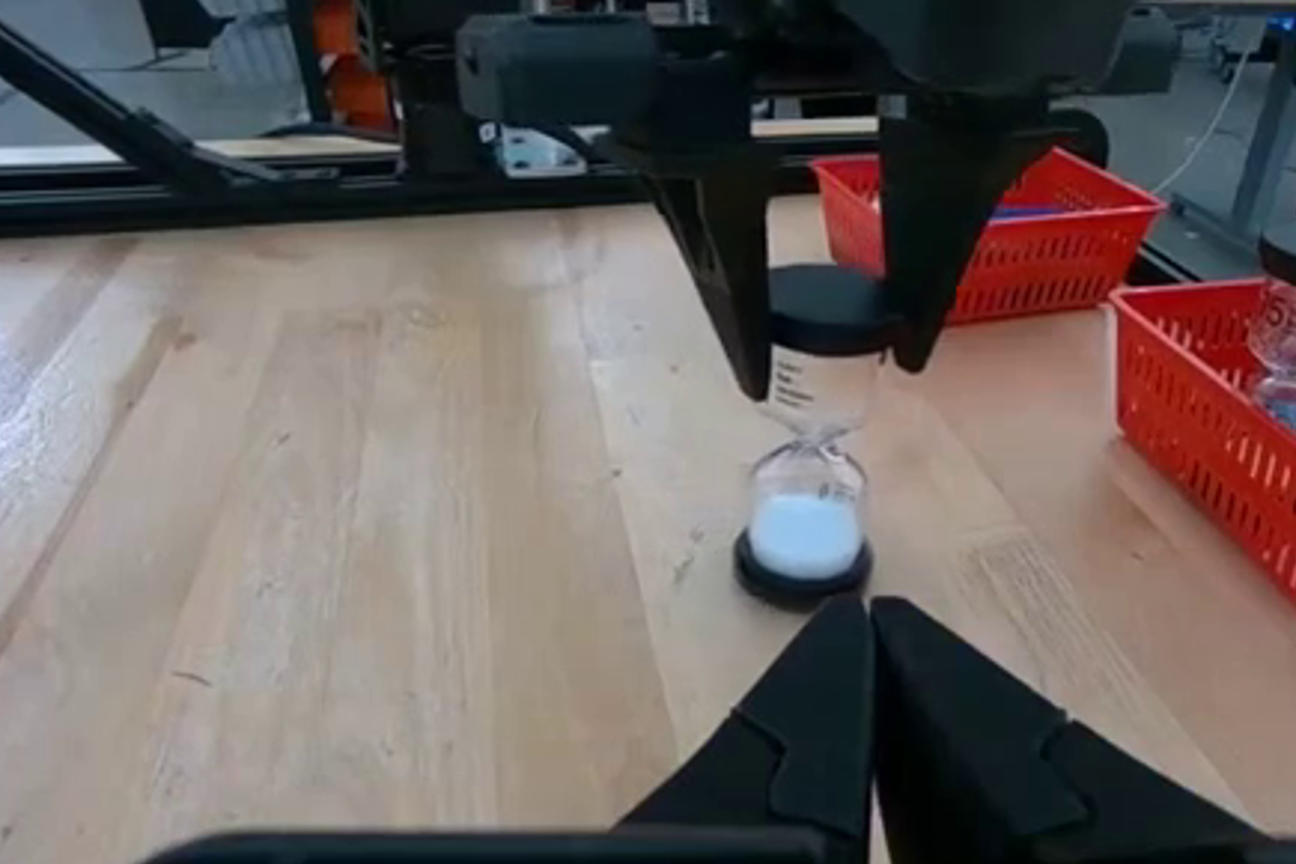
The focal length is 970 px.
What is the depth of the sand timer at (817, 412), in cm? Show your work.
Physical size ≈ 10.6 cm
Edges: (799, 605), (832, 267)
Apparent size = √((832 - 799)² + (605 - 267)²) = 340 px
Distance from the camera = focal length · physical size / apparent size = 970 · 10.6 / 340 = 30.2 cm
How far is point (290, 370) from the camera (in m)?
0.43
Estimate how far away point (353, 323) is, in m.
0.47
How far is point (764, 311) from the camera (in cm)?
25.5
